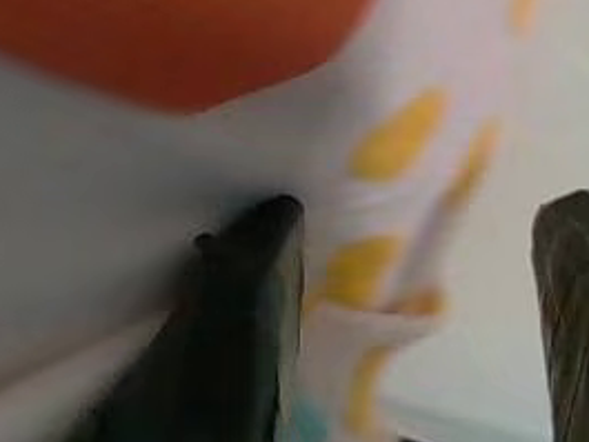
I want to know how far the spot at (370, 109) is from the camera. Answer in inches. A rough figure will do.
4 in.

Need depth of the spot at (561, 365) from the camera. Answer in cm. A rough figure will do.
9 cm.

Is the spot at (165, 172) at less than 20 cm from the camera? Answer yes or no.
Yes.

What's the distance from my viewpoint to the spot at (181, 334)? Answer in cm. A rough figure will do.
8 cm.

